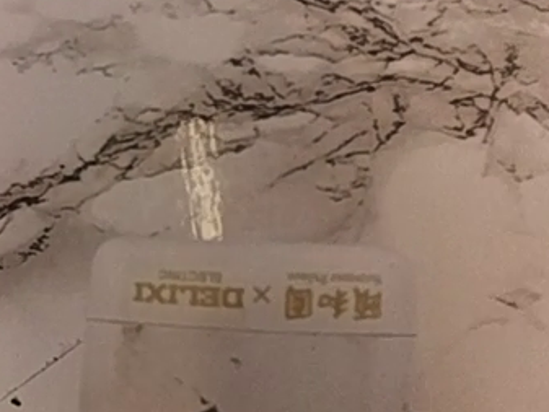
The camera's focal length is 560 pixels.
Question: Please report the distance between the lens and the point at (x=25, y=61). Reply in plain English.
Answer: 6.3 inches or so.

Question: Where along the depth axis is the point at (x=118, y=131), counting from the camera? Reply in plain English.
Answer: Looks like 6.1 inches.

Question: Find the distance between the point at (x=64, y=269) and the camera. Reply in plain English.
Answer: Close to 5.7 inches.

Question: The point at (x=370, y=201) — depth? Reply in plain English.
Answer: Roughly 5.9 inches from the viewpoint.

